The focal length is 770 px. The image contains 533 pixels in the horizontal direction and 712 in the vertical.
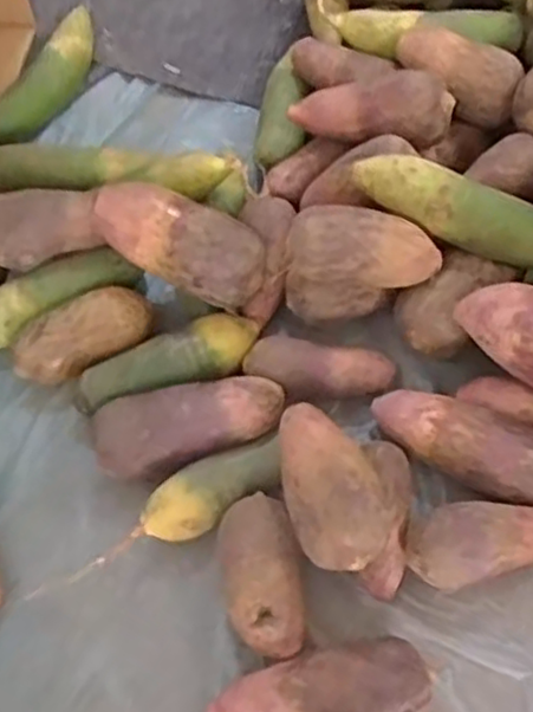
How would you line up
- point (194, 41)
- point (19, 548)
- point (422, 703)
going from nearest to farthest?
point (422, 703) < point (19, 548) < point (194, 41)

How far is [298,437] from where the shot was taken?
65.8 centimetres

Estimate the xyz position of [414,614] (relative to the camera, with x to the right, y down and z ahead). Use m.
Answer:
(0.133, 0.232, 0.664)

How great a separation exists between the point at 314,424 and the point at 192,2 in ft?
2.191

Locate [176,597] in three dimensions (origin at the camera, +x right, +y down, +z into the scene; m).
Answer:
(-0.082, 0.220, 0.689)

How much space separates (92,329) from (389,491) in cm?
32.5

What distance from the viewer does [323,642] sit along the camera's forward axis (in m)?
0.660

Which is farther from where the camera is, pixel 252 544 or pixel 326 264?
pixel 326 264

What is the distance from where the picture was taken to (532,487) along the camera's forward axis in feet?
2.150

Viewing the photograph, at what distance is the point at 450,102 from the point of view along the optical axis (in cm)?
77.3

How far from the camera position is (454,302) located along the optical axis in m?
0.730

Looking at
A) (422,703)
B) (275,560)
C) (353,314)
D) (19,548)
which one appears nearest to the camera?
(422,703)

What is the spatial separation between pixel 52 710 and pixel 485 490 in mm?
423

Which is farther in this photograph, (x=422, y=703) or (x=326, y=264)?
(x=326, y=264)

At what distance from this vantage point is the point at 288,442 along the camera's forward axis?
662 mm

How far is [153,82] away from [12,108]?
168 millimetres

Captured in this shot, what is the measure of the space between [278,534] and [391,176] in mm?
338

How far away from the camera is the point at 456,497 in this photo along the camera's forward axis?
0.710 metres

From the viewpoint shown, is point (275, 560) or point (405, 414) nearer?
point (275, 560)

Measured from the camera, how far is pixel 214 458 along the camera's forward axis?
689 mm

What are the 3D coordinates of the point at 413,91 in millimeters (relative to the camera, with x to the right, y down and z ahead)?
(144, -256, 769)

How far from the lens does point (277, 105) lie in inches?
34.88

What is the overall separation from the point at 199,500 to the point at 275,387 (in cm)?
12.5
